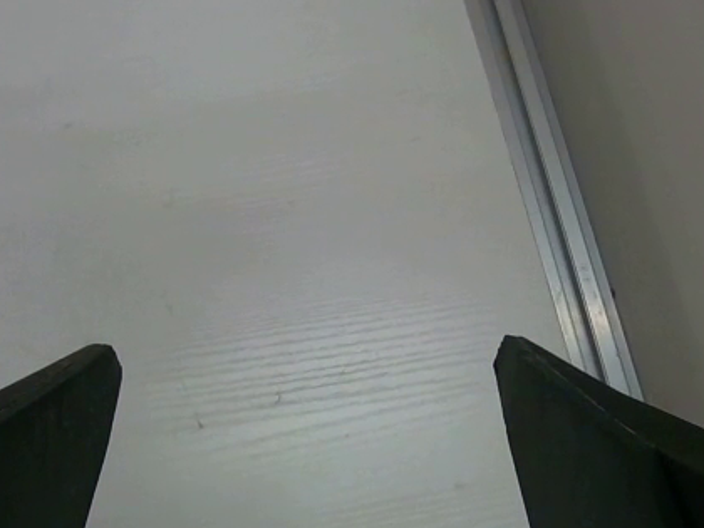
The scene depth at the metal rail located at column 537, row 131 is 36.8 centimeters.
The z-distance from the camera to the surface at column 341, row 458 is 29.7 centimeters.
Going straight from the metal rail located at column 537, row 131 to the surface at column 574, row 12 covers 6.9 centimeters.
The segment joining the surface at column 461, row 67 and the surface at column 248, row 475 has a length of 24.1 centimeters.
Measured from the camera, the surface at column 664, row 366 is 33.6 centimeters away.
